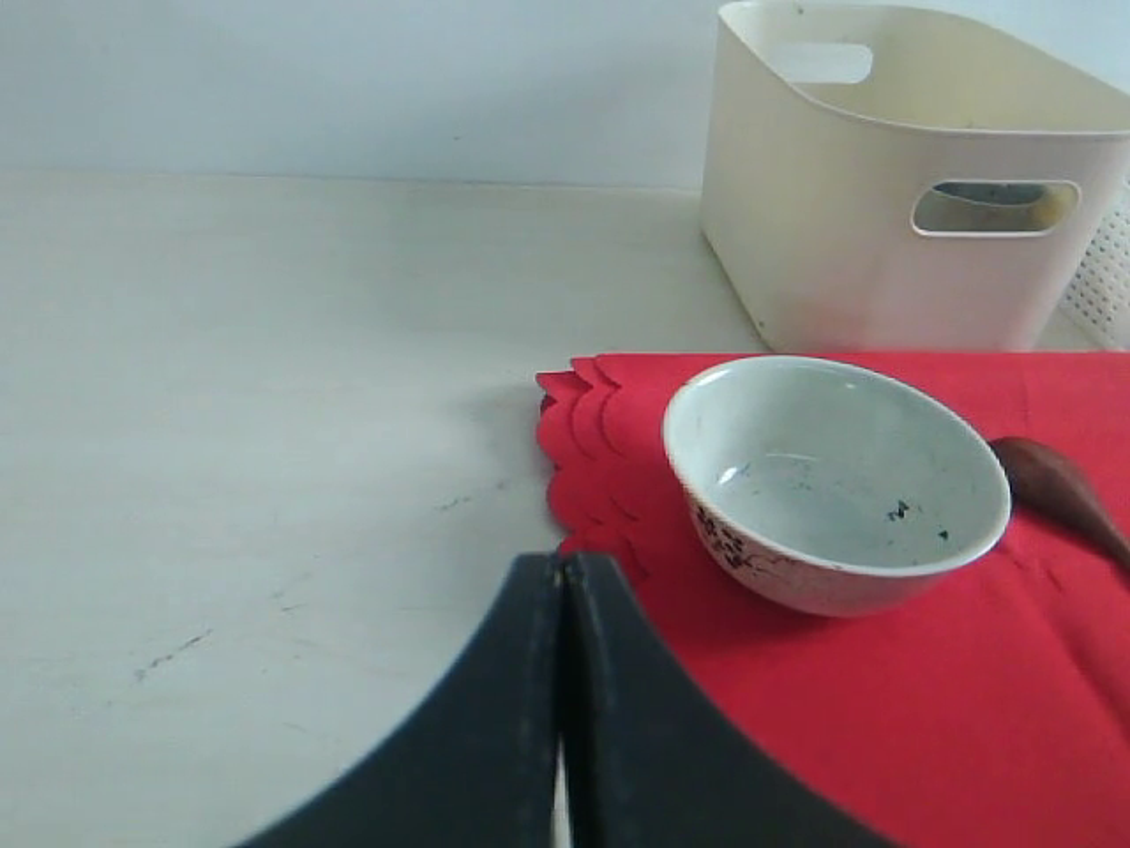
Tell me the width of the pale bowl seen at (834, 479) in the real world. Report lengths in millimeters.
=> around 109 millimeters
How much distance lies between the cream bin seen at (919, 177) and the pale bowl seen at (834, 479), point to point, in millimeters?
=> around 138 millimeters
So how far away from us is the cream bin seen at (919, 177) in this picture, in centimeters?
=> around 38.0 centimeters
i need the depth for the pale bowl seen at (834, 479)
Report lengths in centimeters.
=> around 35.6 centimeters
